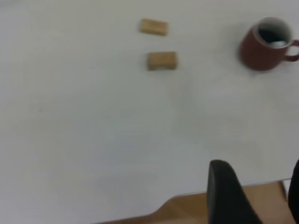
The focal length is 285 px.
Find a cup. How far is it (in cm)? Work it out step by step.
Location: (263, 46)
Opposite edges: (259, 21), (275, 66)
Size in the image = sqrt((275 - 259)^2 + (66 - 21)^2) = 48 px
Actual size: about 9.8 cm
Depth = focal length * actual size / size in the image = 285 * 9.8 / 48 = 58.2 cm
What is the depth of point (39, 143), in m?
0.545
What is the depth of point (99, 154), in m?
0.542
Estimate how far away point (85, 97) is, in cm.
58.2
